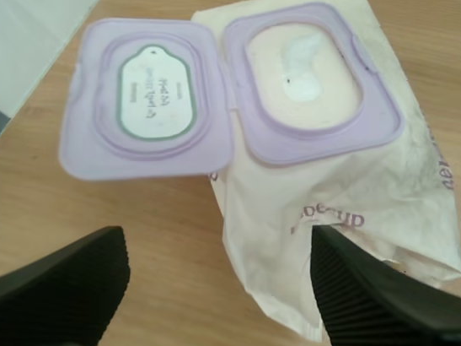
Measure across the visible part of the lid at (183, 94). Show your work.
True size: about 14.6 cm
Endpoints: (67, 103), (381, 79)
Apparent size = sqrt((381 - 67)^2 + (103 - 79)^2) = 315 px
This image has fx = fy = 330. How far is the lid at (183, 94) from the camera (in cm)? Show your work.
Distance from the camera = focal length * true size / apparent size = 330 * 14.6 / 315 = 15.3 cm
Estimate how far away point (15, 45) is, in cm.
24.7
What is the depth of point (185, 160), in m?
0.135
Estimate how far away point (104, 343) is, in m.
0.180
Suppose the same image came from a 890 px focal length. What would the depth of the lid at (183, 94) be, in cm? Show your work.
Distance from the camera = focal length * true size / apparent size = 890 * 14.6 / 315 = 41.3 cm
